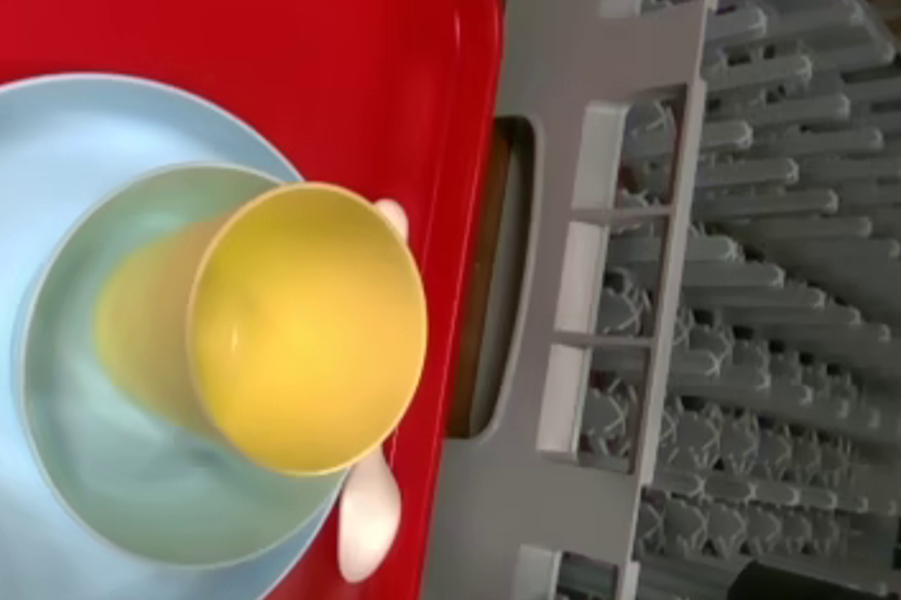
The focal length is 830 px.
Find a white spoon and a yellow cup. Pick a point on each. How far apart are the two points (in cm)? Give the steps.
White spoon: pixel (368, 506), depth ≈ 34.0 cm
Yellow cup: pixel (261, 317), depth ≈ 28.2 cm
Gap across the image ≈ 8.3 cm
Depth gap = 34.0 - 28.2 = 5.8 cm
Straight-line distance = sqrt(gap across the image^2 + depth gap^2) = sqrt(8.3^2 + 5.8^2) = 10.1 cm
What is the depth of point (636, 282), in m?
0.337
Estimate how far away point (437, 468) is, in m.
0.357
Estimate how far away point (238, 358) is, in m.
0.284
